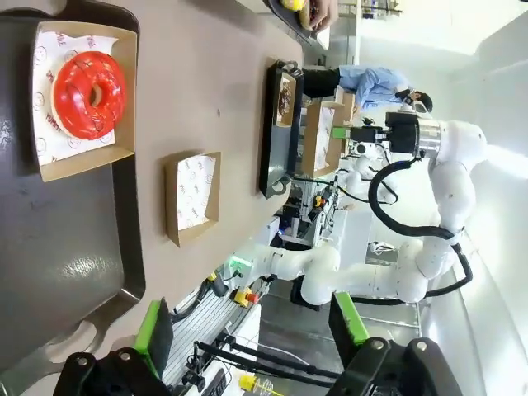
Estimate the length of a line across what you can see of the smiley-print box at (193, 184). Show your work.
Actual size ≈ 15.6 cm
Opposite edges: (193, 153), (193, 238)
Apparent size = 238 - 153 = 85 px
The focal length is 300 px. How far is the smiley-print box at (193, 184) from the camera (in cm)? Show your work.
Distance = focal length · actual size / apparent size = 300 · 15.6 / 85 = 55.1 cm
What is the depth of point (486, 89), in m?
3.050
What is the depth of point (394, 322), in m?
3.992
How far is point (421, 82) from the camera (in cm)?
374.3
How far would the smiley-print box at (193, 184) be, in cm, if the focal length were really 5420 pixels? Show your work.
Distance = focal length · actual size / apparent size = 5420 · 15.6 / 85 = 994.7 cm
